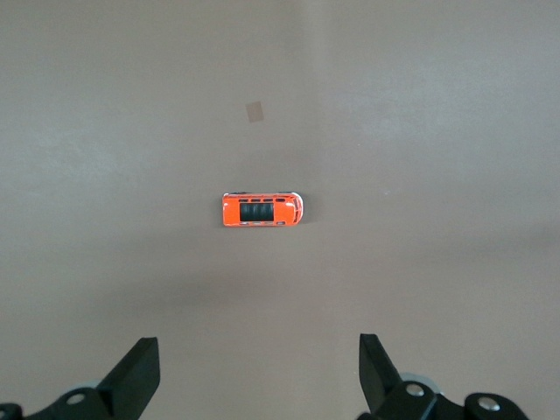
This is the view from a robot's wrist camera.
| depth to pixel [271, 375] | 0.595 meters |
| depth of pixel [220, 368] | 0.595 meters |
| depth to pixel [476, 265] | 0.554 meters |
| pixel [329, 164] depth value | 0.536 meters |
| pixel [471, 43] depth estimate | 0.501 meters |
| 3D distance between pixel [188, 388] and pixel [476, 265] | 0.540 meters |
| pixel [498, 285] z distance from camera | 0.558 meters |
